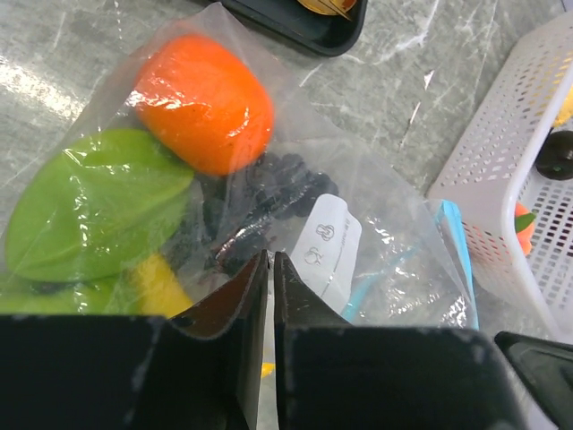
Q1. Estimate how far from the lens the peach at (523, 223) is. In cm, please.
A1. 37.0 centimeters

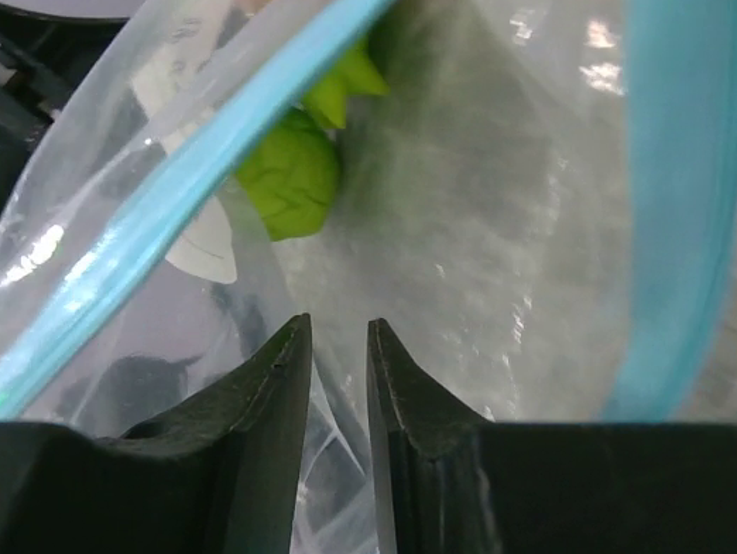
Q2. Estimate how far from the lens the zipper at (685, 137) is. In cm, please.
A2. 12.7 centimeters

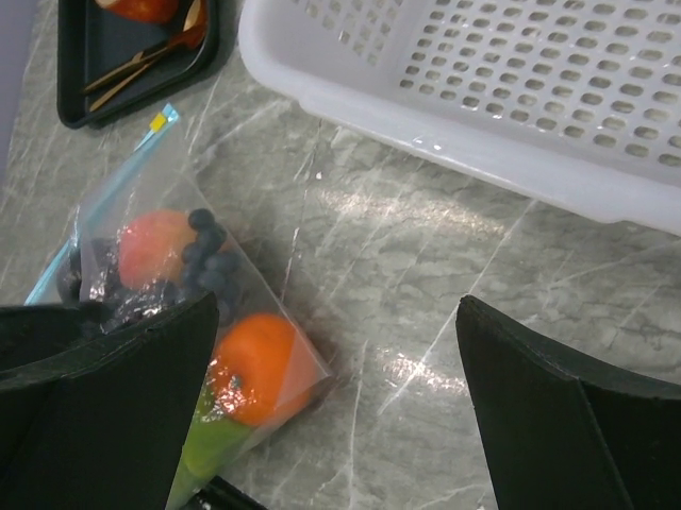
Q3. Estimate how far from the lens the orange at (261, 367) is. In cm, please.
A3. 26.1 centimeters

